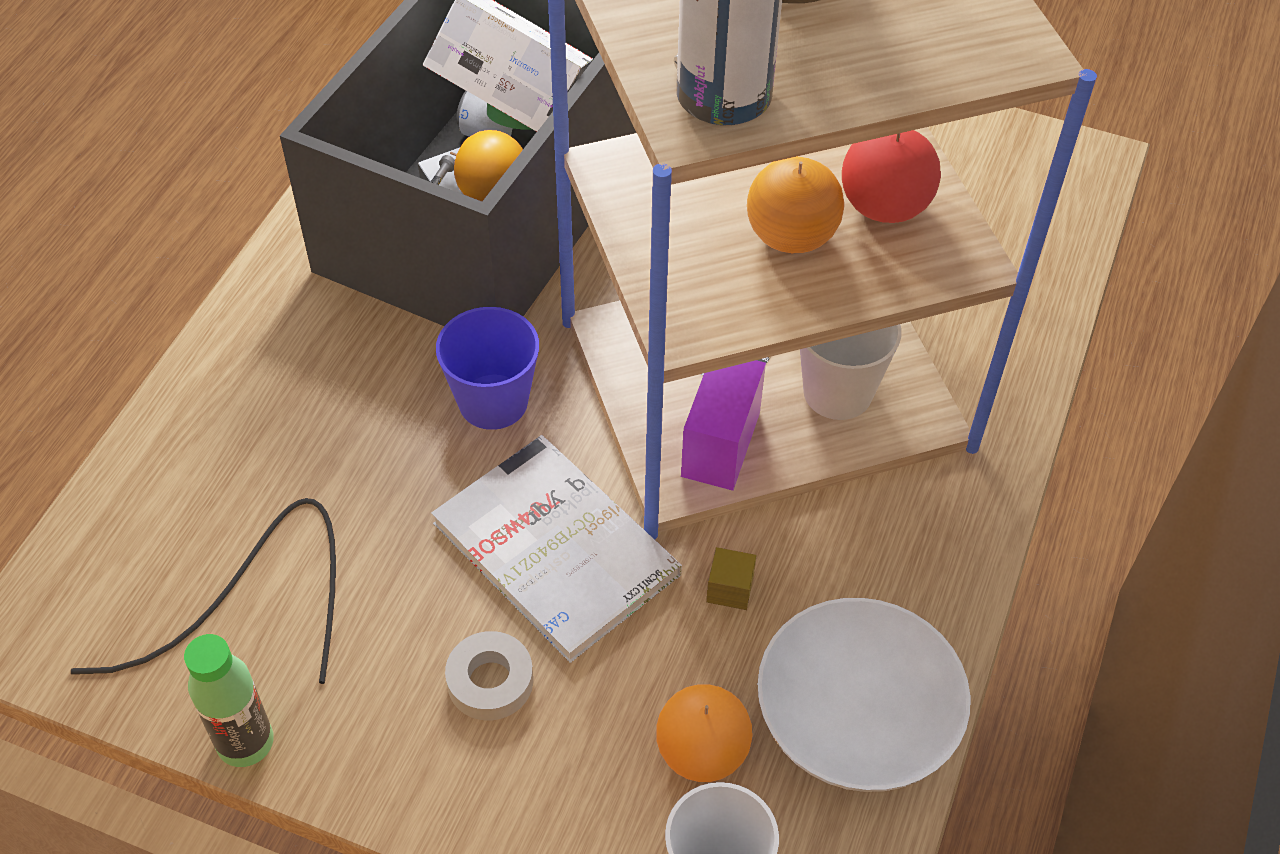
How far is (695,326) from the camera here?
3.762ft

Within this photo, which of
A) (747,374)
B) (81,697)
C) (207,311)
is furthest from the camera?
(207,311)

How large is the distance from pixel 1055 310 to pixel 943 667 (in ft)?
1.34

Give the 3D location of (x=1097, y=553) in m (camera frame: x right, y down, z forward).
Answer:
(0.640, 0.177, 2.210)

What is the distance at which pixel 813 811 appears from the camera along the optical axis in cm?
115.3

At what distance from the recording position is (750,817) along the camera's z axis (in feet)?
3.52

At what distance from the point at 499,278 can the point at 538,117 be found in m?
0.15

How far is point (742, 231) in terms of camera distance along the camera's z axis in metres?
1.20

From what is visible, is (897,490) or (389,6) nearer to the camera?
(897,490)

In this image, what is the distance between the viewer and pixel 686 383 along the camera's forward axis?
136.8 centimetres

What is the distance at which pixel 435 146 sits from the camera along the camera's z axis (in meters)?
1.55

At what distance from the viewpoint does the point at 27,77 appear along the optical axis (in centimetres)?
276.6

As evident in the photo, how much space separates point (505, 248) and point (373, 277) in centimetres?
15.3

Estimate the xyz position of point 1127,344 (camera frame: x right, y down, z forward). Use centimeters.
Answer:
(75.1, -12.7, 243.5)

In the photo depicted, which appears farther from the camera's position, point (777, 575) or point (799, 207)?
point (777, 575)

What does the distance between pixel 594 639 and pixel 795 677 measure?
158 millimetres

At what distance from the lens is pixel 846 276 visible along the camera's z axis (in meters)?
1.18
